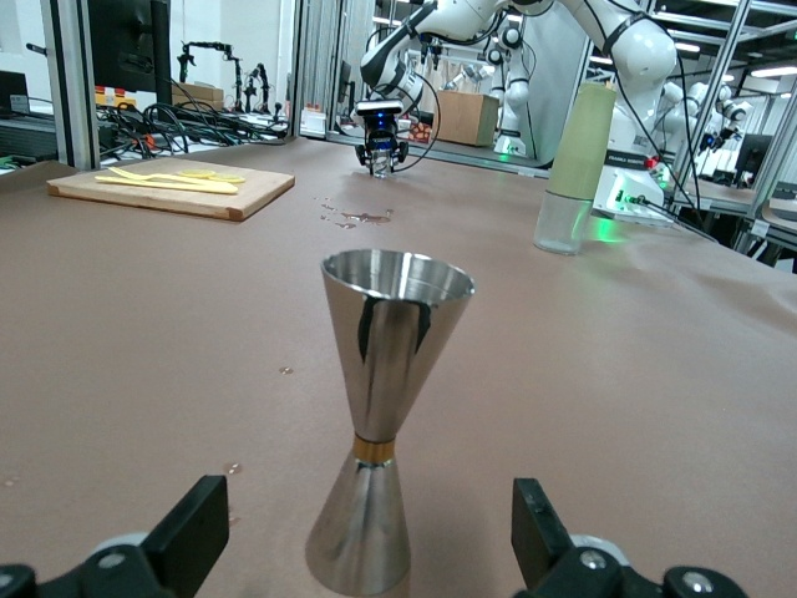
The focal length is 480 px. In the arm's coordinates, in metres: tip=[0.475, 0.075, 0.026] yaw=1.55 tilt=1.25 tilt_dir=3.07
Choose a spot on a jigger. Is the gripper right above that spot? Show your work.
Jigger: at (385, 411)
Spot straight below the gripper: (372, 486)
Offset right in the picture ≈ 0.001 m
Offset up in the picture ≈ 0.004 m
Picture right, in the arm's axes = (cos(yaw), sin(yaw)) = (cos(1.55), sin(1.55)) = (0.021, 1.000)
Picture up, in the arm's axes = (-sin(yaw), cos(yaw)) = (-1.000, 0.021)
Move = offset right · picture right + offset up · picture up = 0.001 · (0.021, 1.000) + 0.004 · (-1.000, 0.021) = (-0.004, 0.001) m
Goal = tip + move = (0.475, 0.075) + (-0.004, 0.001) = (0.471, 0.076) m
Length of the move = √((-0.004)² + 0.001²) = 0.004 m
Lined up (within 0.02 m)? 0.004 < 0.02, so yes
